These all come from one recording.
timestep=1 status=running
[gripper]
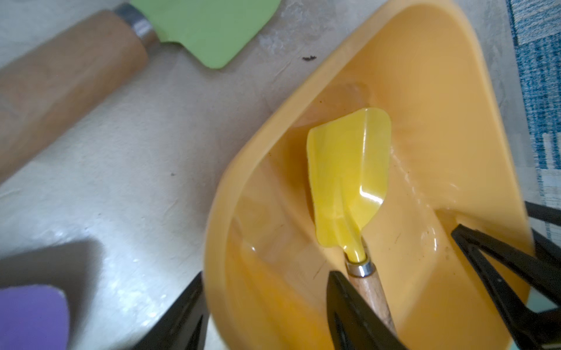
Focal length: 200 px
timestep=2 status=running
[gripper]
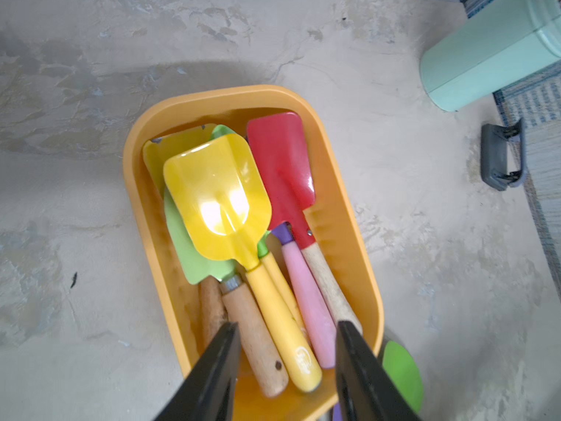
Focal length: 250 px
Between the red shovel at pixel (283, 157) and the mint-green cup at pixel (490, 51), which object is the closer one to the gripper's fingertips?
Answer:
the red shovel
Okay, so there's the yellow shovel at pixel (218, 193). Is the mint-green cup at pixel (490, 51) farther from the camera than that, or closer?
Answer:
farther
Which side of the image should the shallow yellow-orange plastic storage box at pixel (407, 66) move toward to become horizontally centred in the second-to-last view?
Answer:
left
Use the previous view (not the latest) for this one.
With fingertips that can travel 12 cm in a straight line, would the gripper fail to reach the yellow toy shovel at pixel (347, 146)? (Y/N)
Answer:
N
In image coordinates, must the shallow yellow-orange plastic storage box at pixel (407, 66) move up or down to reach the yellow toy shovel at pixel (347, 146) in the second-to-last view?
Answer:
down
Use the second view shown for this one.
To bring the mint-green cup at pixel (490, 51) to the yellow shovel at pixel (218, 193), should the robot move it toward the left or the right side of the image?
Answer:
left
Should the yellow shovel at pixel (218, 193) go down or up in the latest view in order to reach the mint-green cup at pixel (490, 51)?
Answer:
up
